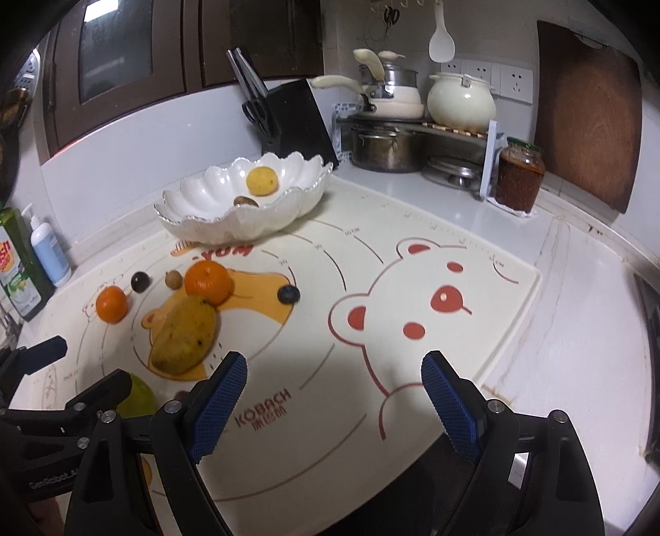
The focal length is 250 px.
Input: What's the camera's distance to pixel [379, 491] (m)?
Output: 0.112 m
Input: pixel [284, 168] further than 0.2 m from cam
Output: Yes
Input: Is pixel [533, 262] more than 0.61 m from where the picture was taken?
Output: No
Input: What's the z-distance of pixel [212, 409] from the camera (m)?
Output: 0.075 m
Input: Checking: how far is pixel [543, 288] from my camera right now (m)?
Output: 0.237 m
Input: Depth to pixel [430, 189], please. Use m.
Output: 0.475 m
Input: how far away is pixel [250, 145] from the camera in this shot
Use m.
Output: 0.520 m
